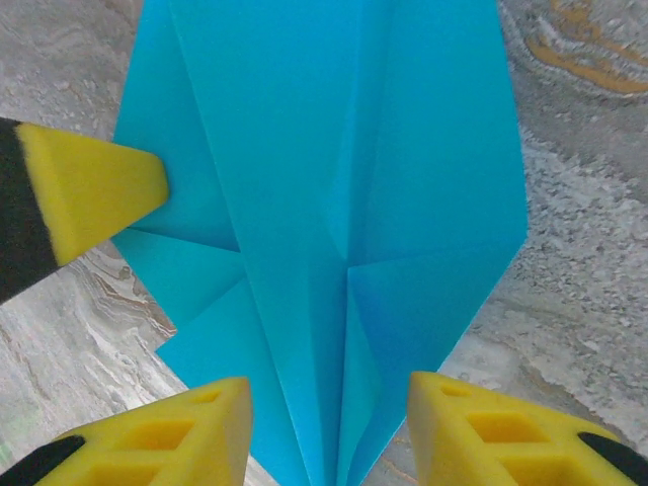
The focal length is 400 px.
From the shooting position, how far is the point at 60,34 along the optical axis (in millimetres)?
196

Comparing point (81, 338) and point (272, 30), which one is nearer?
point (272, 30)

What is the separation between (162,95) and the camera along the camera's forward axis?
12.2 cm

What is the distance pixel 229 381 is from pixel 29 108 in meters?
0.223

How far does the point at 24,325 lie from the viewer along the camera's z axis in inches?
10.12

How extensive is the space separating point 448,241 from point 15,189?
0.343ft

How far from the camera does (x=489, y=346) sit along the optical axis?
4.33 inches

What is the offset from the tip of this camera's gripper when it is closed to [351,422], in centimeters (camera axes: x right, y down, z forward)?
(0.6, 1.5, 1.7)

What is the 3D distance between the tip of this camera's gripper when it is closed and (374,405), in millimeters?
23

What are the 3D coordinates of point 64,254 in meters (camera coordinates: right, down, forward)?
(-0.065, 0.003, 0.097)

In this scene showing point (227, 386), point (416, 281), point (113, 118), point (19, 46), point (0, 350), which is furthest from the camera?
point (0, 350)

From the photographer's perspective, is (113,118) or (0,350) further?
(0,350)

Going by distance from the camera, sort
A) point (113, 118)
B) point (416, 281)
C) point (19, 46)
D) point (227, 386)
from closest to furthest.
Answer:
1. point (227, 386)
2. point (416, 281)
3. point (113, 118)
4. point (19, 46)

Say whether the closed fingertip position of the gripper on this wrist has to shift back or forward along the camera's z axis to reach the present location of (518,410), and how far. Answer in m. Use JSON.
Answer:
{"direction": "back", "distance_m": 0.023}

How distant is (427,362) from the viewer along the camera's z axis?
0.347ft

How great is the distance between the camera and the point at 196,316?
0.127 meters

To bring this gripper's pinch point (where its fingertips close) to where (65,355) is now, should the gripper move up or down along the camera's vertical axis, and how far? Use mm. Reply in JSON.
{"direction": "down", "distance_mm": 32}

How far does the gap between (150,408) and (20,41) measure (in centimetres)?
24.1

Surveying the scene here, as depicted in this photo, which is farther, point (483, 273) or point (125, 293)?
point (125, 293)

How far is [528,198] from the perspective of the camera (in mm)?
101

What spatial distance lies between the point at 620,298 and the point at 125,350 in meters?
0.208

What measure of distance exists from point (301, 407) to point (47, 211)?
0.272 feet

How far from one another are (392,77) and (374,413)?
9.1cm

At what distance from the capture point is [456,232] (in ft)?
0.329

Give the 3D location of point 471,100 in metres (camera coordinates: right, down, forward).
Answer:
(0.036, -0.035, 0.096)

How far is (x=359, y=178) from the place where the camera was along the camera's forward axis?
0.103m

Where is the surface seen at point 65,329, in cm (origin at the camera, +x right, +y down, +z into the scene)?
(-15.3, 5.1, 23.0)
